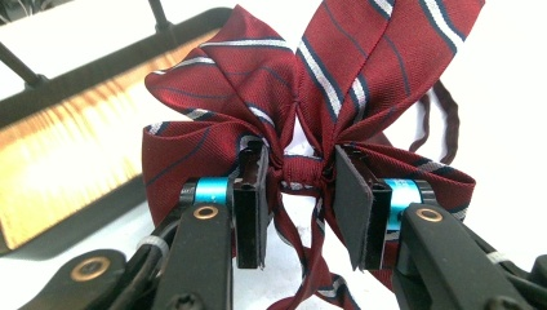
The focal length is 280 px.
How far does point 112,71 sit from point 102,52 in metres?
0.045

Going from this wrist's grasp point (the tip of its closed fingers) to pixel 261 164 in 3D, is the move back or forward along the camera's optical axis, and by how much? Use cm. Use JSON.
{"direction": "back", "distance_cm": 2.8}

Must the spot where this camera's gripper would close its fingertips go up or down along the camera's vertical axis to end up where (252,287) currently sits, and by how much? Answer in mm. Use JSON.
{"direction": "down", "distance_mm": 67}

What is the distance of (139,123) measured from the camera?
0.629 feet

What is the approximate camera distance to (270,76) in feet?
0.298

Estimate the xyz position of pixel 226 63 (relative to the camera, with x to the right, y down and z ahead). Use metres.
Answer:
(-0.015, -0.030, 0.092)

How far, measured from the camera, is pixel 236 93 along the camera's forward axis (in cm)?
9.2

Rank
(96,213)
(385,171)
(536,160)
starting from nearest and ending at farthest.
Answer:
1. (385,171)
2. (96,213)
3. (536,160)

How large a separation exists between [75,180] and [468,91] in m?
0.293

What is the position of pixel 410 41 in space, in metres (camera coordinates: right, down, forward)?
(0.044, -0.036, 0.090)

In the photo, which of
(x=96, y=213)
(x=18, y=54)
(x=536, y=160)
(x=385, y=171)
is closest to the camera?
(x=385, y=171)

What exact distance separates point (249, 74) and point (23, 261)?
17.5 centimetres

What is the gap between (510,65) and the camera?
0.237 m

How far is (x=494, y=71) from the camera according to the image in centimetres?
23.4

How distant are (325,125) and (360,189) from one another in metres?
0.030

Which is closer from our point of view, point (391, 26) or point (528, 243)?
point (391, 26)

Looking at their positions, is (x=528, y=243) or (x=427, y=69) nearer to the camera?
(x=427, y=69)

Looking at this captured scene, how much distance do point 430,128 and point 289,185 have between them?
0.155 m

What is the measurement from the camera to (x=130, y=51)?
7.88 inches

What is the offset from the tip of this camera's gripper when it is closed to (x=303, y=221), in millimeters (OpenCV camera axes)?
(9, 33, 59)

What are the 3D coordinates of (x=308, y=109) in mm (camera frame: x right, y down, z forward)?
(12, -16, 97)

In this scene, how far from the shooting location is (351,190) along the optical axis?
0.080 m

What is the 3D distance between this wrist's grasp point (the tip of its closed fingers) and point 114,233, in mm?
126

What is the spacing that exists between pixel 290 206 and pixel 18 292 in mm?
158

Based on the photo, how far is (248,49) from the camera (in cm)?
9.2

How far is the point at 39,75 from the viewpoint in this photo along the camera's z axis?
0.179m

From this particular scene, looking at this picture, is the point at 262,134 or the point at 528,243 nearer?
the point at 262,134
